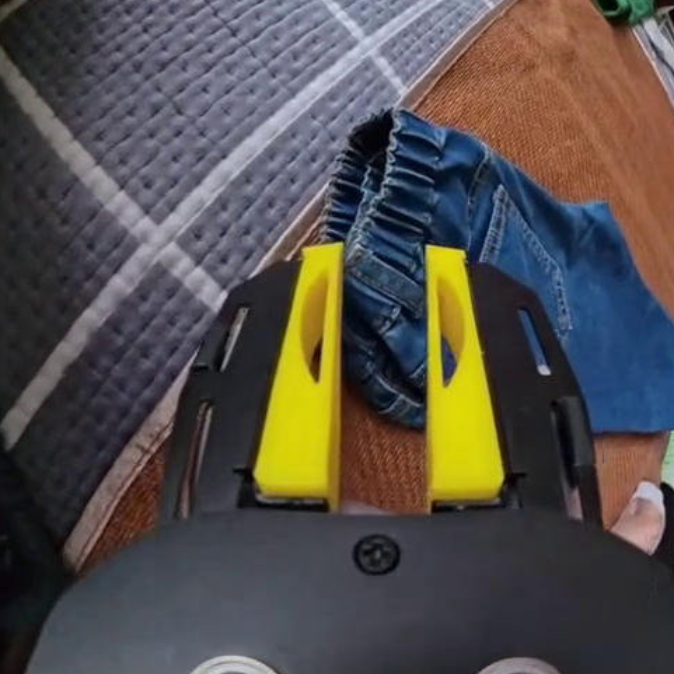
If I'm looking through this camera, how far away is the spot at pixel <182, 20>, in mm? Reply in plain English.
In this image, the depth of the spot at pixel <182, 20> is roughly 233 millimeters.
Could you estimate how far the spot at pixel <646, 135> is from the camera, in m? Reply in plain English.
From where the picture was taken, the spot at pixel <646, 135> is about 0.619 meters away.
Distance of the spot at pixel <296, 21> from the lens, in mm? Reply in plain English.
The spot at pixel <296, 21> appears at a camera distance of 271 millimeters.
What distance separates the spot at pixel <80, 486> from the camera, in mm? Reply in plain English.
The depth of the spot at pixel <80, 486> is 233 millimeters.
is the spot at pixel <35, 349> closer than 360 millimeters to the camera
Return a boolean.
True
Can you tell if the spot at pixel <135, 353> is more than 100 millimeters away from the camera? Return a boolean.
True
